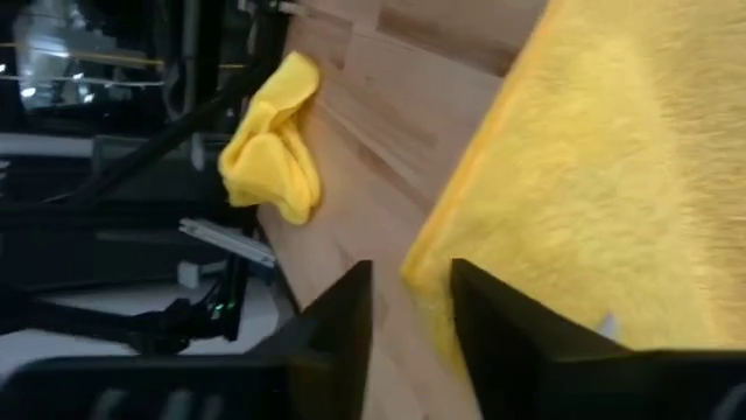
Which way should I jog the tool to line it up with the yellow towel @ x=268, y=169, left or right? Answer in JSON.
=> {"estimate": "left"}
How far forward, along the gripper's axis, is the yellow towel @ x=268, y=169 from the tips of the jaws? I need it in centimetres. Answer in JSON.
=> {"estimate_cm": 29.9}
